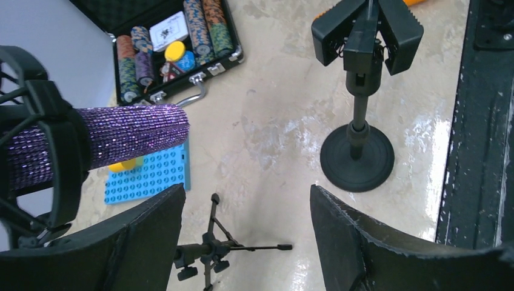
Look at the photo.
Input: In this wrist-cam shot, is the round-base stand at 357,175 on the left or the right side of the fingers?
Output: Right
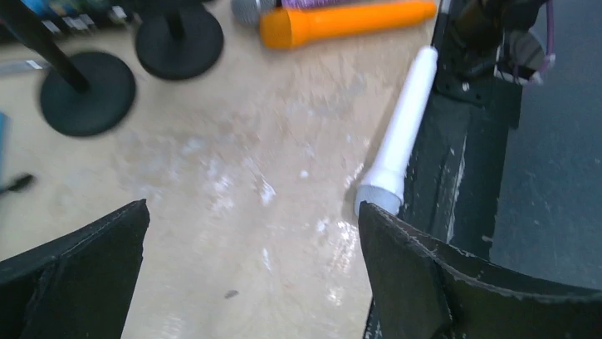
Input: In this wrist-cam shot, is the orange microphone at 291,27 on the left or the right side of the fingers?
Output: Right
